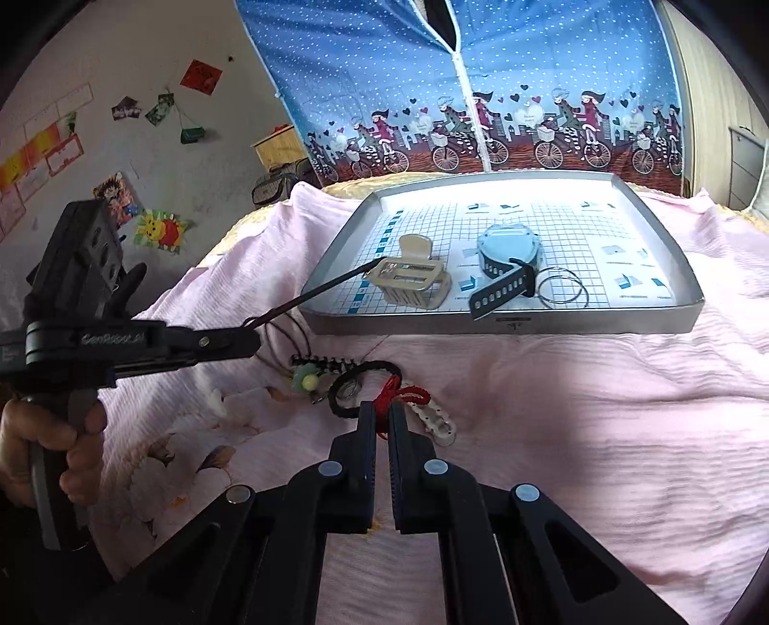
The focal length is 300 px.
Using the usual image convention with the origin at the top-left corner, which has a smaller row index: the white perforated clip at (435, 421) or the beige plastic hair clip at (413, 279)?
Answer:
The beige plastic hair clip.
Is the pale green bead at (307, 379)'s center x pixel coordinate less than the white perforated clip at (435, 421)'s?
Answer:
Yes.
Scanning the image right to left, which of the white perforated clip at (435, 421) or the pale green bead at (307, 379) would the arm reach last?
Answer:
The pale green bead.
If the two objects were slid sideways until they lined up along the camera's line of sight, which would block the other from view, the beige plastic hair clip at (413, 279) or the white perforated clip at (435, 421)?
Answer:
The white perforated clip.
